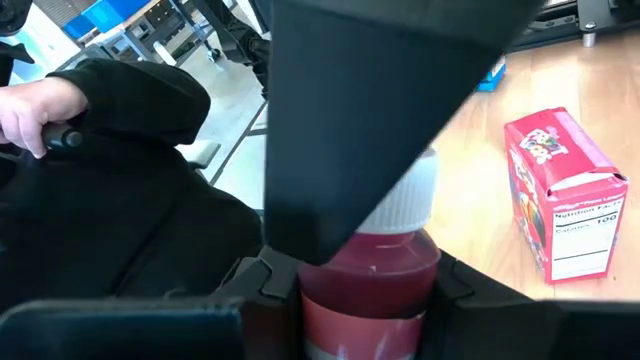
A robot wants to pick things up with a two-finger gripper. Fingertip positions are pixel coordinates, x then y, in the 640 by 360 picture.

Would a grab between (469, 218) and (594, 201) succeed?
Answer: No

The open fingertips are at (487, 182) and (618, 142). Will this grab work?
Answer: Yes

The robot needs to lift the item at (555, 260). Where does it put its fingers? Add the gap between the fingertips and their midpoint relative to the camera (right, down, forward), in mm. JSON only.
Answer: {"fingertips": [[498, 185], [625, 164]], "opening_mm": 72, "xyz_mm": [163, -1, 220]}

